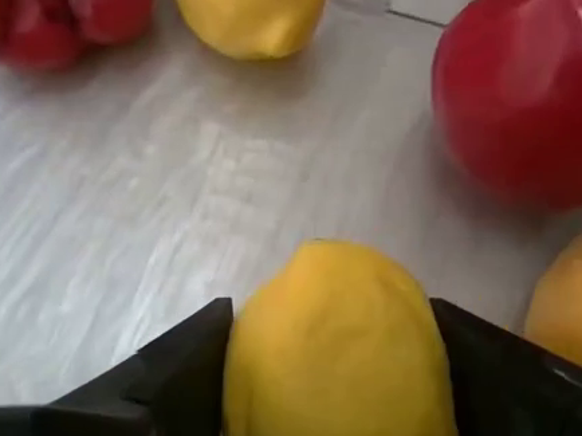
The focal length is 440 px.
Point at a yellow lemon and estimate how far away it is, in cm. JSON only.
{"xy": [338, 361], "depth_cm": 7.6}
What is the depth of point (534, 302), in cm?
11.5
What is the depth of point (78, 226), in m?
0.13
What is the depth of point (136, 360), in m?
0.07
